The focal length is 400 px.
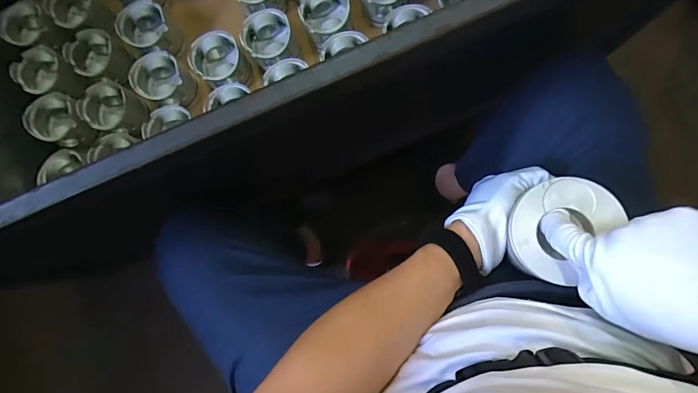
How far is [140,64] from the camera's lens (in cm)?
75.8

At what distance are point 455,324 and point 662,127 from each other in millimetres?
1037

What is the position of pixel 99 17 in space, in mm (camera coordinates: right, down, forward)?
(-510, -365, 816)

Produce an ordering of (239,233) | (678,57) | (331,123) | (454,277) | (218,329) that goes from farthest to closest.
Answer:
(678,57)
(331,123)
(239,233)
(218,329)
(454,277)

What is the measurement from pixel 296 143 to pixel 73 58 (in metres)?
0.451

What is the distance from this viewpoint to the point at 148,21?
80.6 cm

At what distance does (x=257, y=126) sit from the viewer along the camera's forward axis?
0.749 metres

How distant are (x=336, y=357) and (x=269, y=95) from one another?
203 millimetres

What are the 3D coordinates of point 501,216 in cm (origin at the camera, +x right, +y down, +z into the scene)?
(14.0, 1.8, 36.5)

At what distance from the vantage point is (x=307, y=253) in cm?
82.8

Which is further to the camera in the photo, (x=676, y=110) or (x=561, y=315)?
(x=676, y=110)

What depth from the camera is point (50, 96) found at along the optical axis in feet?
2.500

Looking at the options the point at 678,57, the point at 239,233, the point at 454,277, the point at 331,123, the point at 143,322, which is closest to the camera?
the point at 454,277

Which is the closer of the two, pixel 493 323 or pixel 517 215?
pixel 493 323

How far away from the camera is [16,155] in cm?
76.1

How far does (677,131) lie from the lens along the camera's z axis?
39.66 inches

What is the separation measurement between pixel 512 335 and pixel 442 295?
6.2 centimetres

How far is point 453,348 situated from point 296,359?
0.389ft

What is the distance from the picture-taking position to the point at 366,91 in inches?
33.36

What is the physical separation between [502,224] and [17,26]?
101.9cm

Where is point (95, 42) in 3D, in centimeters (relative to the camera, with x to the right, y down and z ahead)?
(-48.6, -29.5, 76.5)

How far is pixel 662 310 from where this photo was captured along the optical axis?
249mm

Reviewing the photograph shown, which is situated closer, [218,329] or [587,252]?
[587,252]
